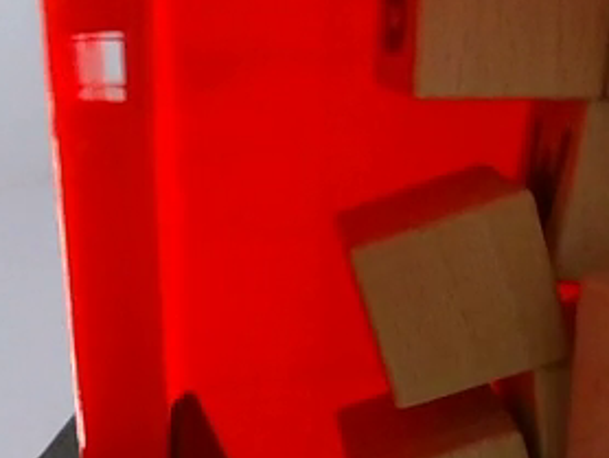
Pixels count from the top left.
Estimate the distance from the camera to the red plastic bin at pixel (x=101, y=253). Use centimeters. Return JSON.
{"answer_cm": 8.6}

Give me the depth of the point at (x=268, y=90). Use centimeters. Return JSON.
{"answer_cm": 17.5}

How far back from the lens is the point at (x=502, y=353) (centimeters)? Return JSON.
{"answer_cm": 17.5}

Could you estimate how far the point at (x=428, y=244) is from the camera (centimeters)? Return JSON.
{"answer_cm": 16.8}

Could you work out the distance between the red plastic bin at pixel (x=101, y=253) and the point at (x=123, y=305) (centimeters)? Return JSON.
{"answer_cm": 0.6}

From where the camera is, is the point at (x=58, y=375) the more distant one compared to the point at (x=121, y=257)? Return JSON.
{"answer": true}

